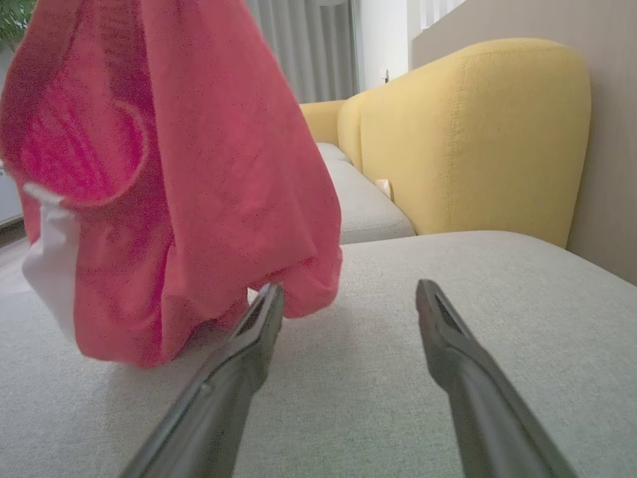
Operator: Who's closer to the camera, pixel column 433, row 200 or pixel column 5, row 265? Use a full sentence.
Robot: Between pixel column 5, row 265 and pixel column 433, row 200, the nearer to the camera turns out to be pixel column 433, row 200.
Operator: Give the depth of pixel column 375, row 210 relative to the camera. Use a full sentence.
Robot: The estimated depth of pixel column 375, row 210 from the camera is 0.804 m.
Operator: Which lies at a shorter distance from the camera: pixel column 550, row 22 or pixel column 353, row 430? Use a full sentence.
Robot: Between pixel column 353, row 430 and pixel column 550, row 22, the nearer to the camera turns out to be pixel column 353, row 430.
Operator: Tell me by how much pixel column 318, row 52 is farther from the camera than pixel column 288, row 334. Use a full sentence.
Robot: The range offset of pixel column 318, row 52 beyond pixel column 288, row 334 is 3.314 m.
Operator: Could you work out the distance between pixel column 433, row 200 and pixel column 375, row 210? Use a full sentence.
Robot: The vector from pixel column 433, row 200 to pixel column 375, row 210 has a length of 0.151 m.
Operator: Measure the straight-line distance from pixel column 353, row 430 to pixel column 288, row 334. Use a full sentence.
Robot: The vector from pixel column 353, row 430 to pixel column 288, row 334 has a length of 0.116 m.
